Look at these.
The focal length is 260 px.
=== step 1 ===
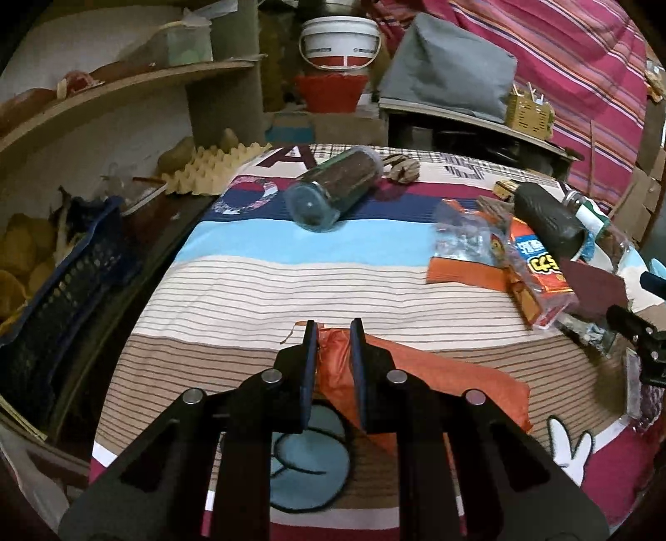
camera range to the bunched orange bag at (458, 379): 10 cm.
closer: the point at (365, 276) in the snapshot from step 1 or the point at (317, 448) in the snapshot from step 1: The point at (317, 448) in the snapshot from step 1.
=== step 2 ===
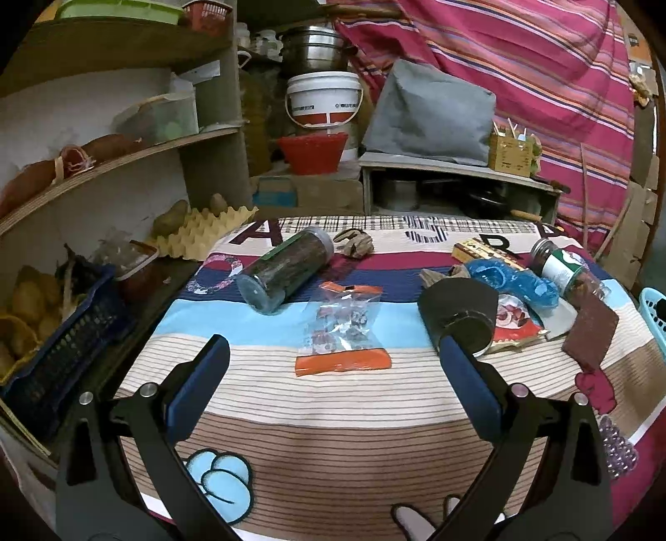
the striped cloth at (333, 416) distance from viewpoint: 18 cm.
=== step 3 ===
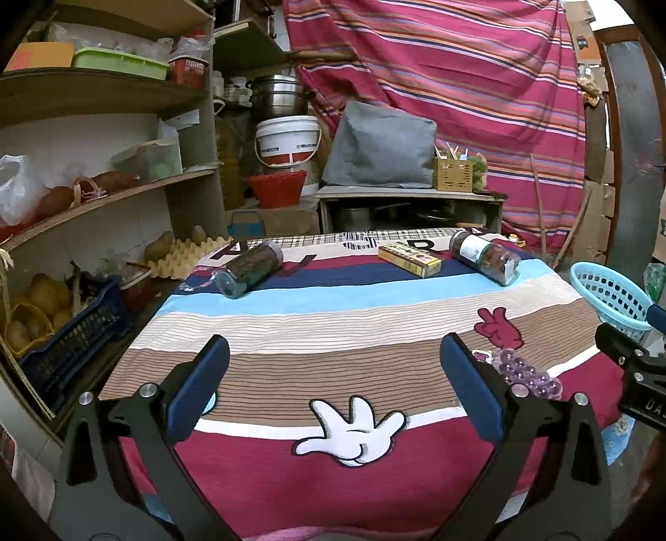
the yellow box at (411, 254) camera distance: 45 cm.
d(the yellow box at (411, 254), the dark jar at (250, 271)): 28 cm.
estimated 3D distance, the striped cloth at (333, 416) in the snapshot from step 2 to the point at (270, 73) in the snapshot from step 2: 117 cm.
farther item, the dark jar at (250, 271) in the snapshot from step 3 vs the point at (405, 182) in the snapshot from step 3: The point at (405, 182) in the snapshot from step 3.
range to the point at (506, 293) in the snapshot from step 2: 25 cm.
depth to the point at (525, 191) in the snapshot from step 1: 19 cm.
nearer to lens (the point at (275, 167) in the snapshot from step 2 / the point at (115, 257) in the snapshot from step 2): The point at (115, 257) in the snapshot from step 2.
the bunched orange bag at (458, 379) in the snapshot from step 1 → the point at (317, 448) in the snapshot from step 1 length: 8 cm.
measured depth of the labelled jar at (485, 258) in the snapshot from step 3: 39 cm.
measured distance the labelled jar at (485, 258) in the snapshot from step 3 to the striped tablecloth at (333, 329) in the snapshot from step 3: 29 cm.
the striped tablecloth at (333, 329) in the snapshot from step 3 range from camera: 31 cm.
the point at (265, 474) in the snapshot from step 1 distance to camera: 4 cm.
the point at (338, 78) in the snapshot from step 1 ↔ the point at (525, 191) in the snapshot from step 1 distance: 64 cm.
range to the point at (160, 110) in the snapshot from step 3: 66 cm.
